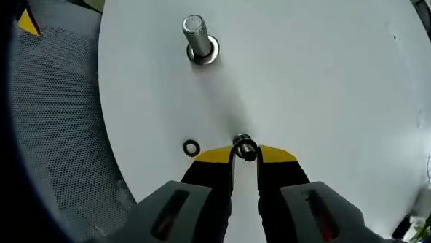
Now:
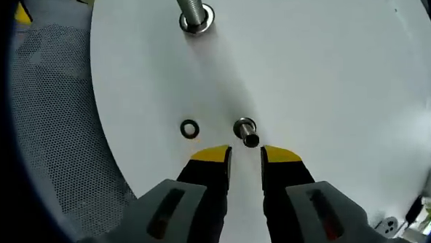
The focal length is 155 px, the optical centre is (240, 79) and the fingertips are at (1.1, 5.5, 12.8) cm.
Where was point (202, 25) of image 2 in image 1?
[208, 57]
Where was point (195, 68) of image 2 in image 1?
[199, 95]
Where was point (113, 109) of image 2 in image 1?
[119, 123]
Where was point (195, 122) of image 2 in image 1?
[196, 142]
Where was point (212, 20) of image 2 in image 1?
[217, 53]
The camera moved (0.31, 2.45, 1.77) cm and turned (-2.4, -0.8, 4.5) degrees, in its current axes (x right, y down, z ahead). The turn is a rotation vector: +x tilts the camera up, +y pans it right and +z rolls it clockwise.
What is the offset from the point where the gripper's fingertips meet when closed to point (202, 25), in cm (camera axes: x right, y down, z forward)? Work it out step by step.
Same point in image 1: (208, 57)
Lens distortion: too large to triangulate
Depth ≈ 13.9 cm
Right of the camera ≈ -3.6 cm
Down from the camera ≈ -5.2 cm
From the fingertips = (right, down, depth) - fingertips = (-3.6, -5.2, 13.9) - (1.1, 5.5, 12.8) = (-4.7, -10.7, 1.1) cm
Is that point where the fingertips would close? no
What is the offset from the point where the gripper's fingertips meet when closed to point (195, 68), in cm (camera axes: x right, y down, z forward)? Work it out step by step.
Same point in image 1: (199, 95)
Lens distortion: small
With the camera's turn undone = (199, 95) rotated by (2.4, 0.8, -4.5) degrees = (203, 91)
Parallax in y = 91 - 68 = 23 px
Pixels from centre = 91 - 79 = 12 px
Depth = (focal length × move down - pixels from centre × move ahead) / parallax = (155 × 2.45 - 12 × 1.77) / 23 = (379.75 - 21.24) / 23 = 358.51 / 23 = 15.6 cm
Right of the camera = (x - centre x) × depth / focal length = (195 - 240) × 15.6 / 155 = -4.5 cm
Down from the camera = (y - centre y) × depth / focal length = (68 - 79) × 15.6 / 155 = -1.1 cm
From the fingertips = (right, down, depth) - fingertips = (-4.5, -1.1, 15.6) - (1.1, 5.5, 12.8) = (-5.6, -6.6, 2.8) cm
Is that point where the fingertips would close? no
